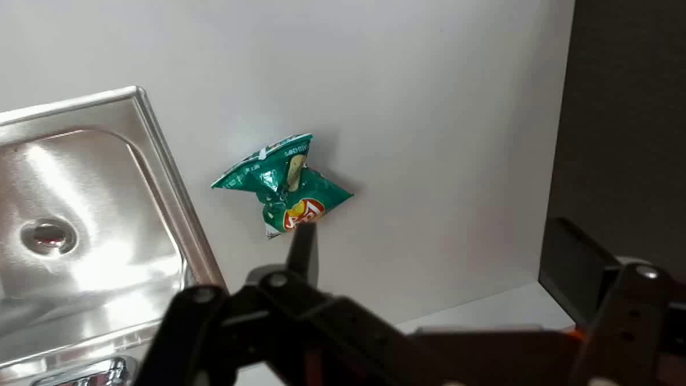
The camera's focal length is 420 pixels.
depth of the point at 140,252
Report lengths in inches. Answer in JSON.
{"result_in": 25.9}
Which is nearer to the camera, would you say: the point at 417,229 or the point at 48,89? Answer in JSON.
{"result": "point at 48,89"}
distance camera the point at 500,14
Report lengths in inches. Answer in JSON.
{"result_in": 19.6}
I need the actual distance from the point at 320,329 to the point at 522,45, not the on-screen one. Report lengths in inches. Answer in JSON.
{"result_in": 21.2}
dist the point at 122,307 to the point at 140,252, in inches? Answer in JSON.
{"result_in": 3.6}
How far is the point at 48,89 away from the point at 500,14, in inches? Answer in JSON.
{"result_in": 19.9}
